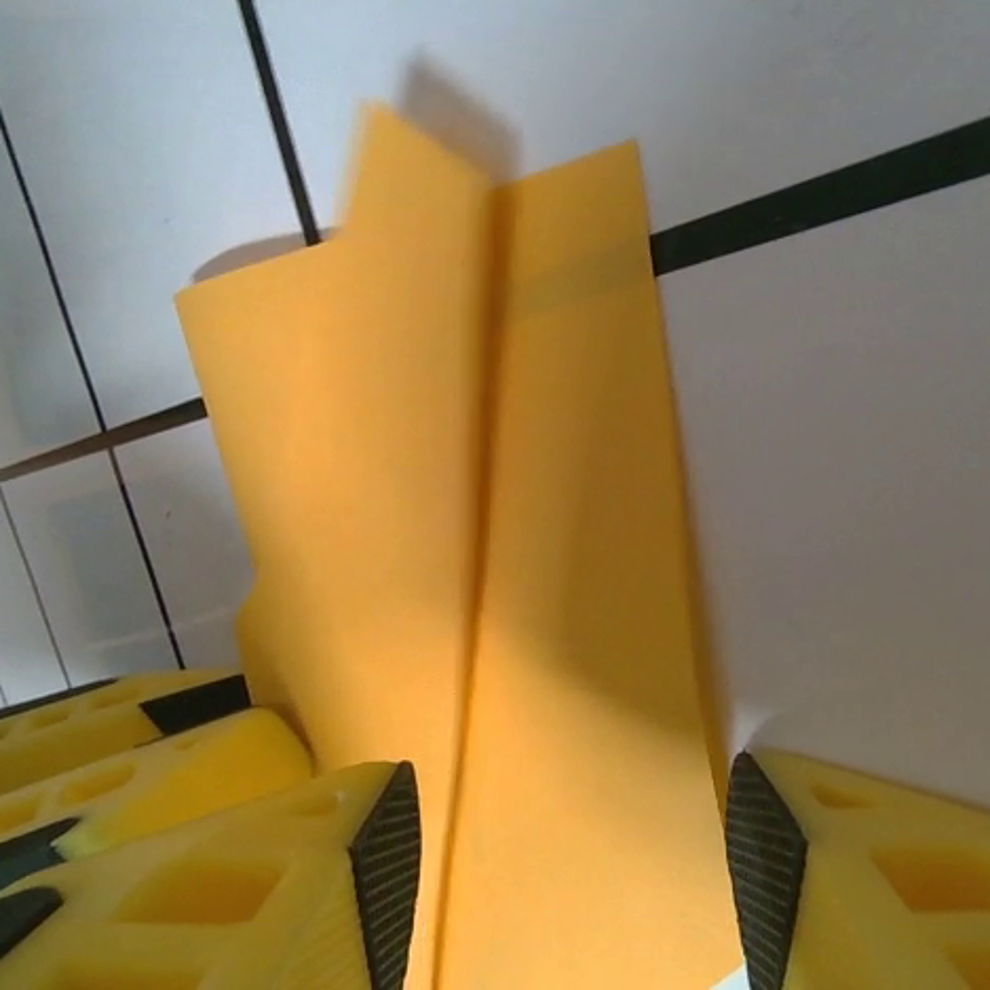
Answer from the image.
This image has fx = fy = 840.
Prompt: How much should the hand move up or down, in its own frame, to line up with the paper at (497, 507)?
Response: up 2.3 centimeters

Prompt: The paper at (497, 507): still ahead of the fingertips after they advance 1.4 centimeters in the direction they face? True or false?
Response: true

